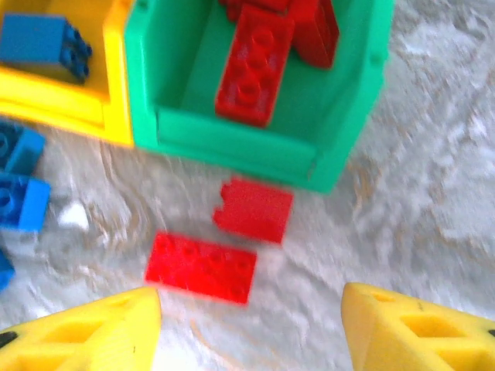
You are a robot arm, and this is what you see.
Quick one: gripper-relative move to the blue brick seen at x=36, y=40, all three components? No need to be exact. Reply in plain English.
Answer:
0.13 m to the left, 0.07 m up and 0.14 m forward, relative to the hand.
Quick one: gripper-relative move to the small red lego seen at x=246, y=98, all three components? No need to be exact. Reply in plain English.
Answer:
0.00 m to the left, 0.04 m up and 0.10 m forward, relative to the hand.
Quick one: gripper-relative move to the green container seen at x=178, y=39, all three components? No need to be exact. Reply in plain English.
Answer:
0.04 m to the left, 0.07 m up and 0.13 m forward, relative to the hand.
